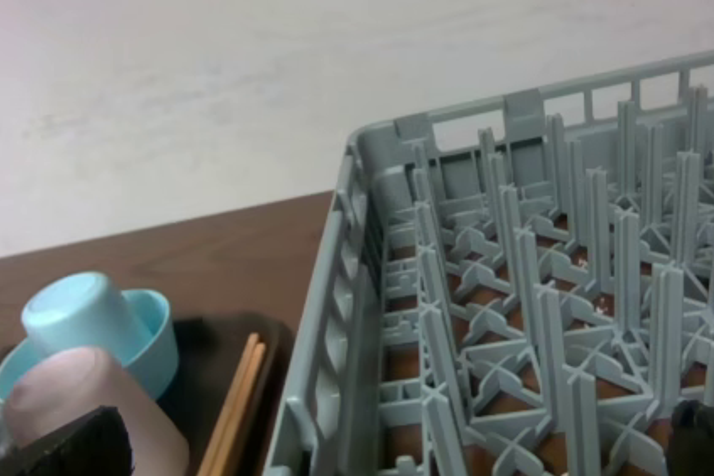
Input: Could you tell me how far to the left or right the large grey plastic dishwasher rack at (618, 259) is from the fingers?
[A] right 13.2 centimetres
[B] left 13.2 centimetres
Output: A
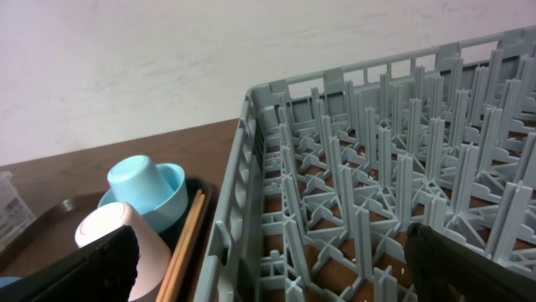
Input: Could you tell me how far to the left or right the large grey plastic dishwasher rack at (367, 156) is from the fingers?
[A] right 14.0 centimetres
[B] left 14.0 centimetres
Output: A
